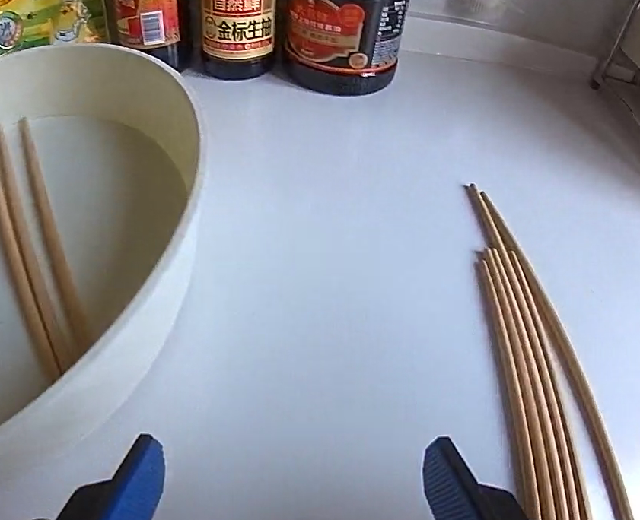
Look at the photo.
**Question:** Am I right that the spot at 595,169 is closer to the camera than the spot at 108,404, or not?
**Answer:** No.

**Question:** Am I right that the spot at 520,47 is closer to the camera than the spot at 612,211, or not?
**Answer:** No.

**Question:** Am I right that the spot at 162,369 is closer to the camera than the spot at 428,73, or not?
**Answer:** Yes.

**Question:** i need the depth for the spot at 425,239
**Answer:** 11.4 in.

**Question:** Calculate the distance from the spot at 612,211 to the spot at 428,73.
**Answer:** 8.4 in.

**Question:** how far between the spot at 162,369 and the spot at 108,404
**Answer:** 1.7 in.

